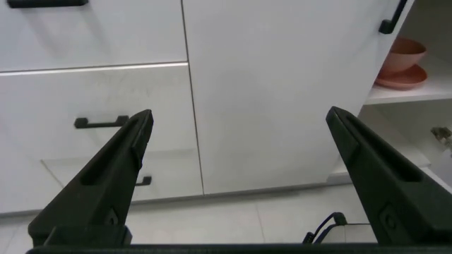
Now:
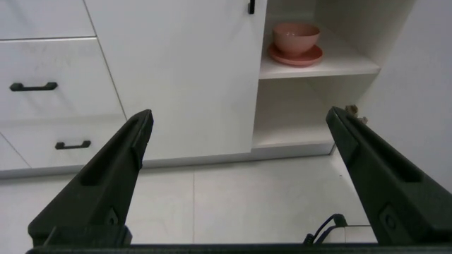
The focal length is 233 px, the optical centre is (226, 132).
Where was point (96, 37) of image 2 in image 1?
[187, 62]
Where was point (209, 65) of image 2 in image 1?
[313, 92]
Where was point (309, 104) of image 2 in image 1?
[376, 121]
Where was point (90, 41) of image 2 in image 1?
[180, 68]
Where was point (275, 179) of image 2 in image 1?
[349, 209]
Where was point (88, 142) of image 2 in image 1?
[149, 179]
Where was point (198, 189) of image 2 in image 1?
[266, 224]
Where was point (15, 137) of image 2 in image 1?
[65, 175]
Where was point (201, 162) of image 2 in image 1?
[263, 190]
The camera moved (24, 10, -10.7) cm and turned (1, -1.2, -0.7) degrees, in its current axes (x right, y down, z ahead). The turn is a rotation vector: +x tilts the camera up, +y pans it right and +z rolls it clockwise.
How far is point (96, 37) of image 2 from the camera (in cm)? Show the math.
In image 1: (187, 62)
Lens distortion: small
With the camera's turn undone = (187, 62) rotated by (-1, 1.2, 0.7) degrees = (193, 66)
Parallax in x = 193 - 96 = 97 px
Pixels from centre = 193 - 226 = -33 px
Depth = (focal length * move right - pixels from centre * move ahead) / parallax = (233 * 24 - (-33) * (-10.7)) / 97 = (5592 - 353.1) / 97 = 5238.9 / 97 = 54.0 cm
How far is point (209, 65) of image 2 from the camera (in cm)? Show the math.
In image 1: (313, 92)
Lens distortion: small
With the camera's turn undone = (313, 92) rotated by (-1, 1.2, 0.7) degrees = (319, 97)
Parallax in x = 319 - 209 = 110 px
Pixels from centre = 319 - 226 = 93 px
Depth = (focal length * move right - pixels from centre * move ahead) / parallax = (233 * 24 - 93 * (-10.7)) / 110 = (5592 - (-995.1)) / 110 = 6587.1 / 110 = 59.9 cm
